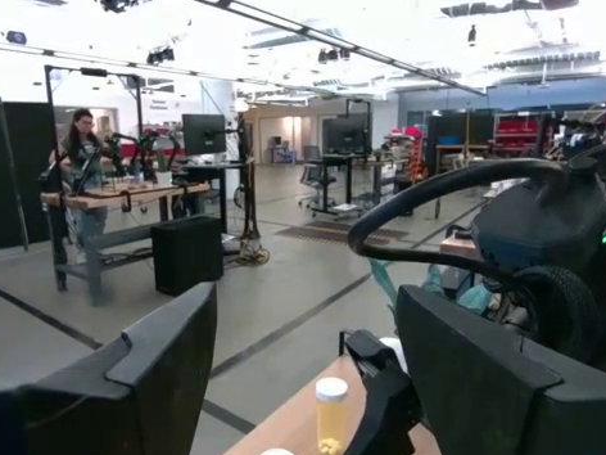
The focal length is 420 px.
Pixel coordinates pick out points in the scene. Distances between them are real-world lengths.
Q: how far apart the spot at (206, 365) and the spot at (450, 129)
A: Roughly 19.6 ft in a straight line.
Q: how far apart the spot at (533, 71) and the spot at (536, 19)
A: Roughly 2.2 ft in a straight line.
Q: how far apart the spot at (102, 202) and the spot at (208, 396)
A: Roughly 5.8 ft in a straight line.
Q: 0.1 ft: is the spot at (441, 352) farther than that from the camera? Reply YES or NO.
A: YES
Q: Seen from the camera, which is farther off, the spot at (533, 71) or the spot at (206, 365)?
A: The farther one is the spot at (533, 71).
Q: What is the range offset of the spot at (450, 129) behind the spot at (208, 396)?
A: I'd say 11.5 ft.
